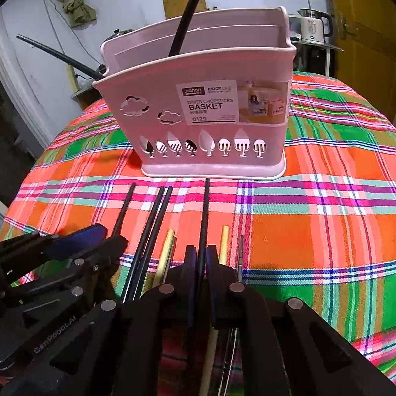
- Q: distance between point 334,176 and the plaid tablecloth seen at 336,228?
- Approximately 54 mm.
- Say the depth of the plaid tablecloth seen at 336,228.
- 109 mm from the camera.
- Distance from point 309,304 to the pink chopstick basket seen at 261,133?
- Estimated: 120 mm.
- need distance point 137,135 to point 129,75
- They're about 59 mm apart.
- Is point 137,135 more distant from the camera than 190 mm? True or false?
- False
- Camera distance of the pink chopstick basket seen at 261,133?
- About 124 mm from the camera.
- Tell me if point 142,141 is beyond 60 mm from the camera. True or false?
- True
